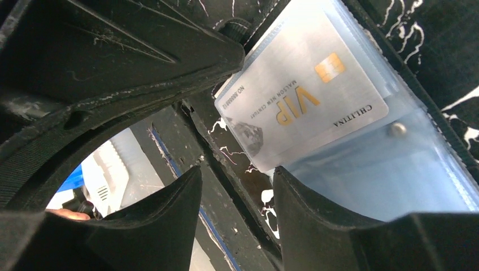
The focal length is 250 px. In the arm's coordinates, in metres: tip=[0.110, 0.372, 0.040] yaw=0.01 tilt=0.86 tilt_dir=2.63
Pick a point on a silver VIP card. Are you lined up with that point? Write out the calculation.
Silver VIP card: at (301, 98)
Going straight down, the gripper lands at: (253, 159)
Gap right in the picture ≈ 0.029 m
Gap up in the picture ≈ 0.049 m
Picture right, in the arm's axes = (cos(yaw), sin(yaw)) = (cos(0.01), sin(0.01)) = (1.000, 0.010)
Picture up, in the arm's axes = (-sin(yaw), cos(yaw)) = (-0.010, 1.000)
Move = gap right · picture right + gap up · picture up = 0.029 · (1.000, 0.010) + 0.049 · (-0.010, 1.000) = (0.029, 0.049) m
Goal = tip + move = (0.110, 0.372) + (0.029, 0.049) = (0.139, 0.421) m
Distance to move = √(0.029² + 0.049²) = 0.057 m
Lined up (within 0.02 m)? 0.057 ≥ 0.02, so no
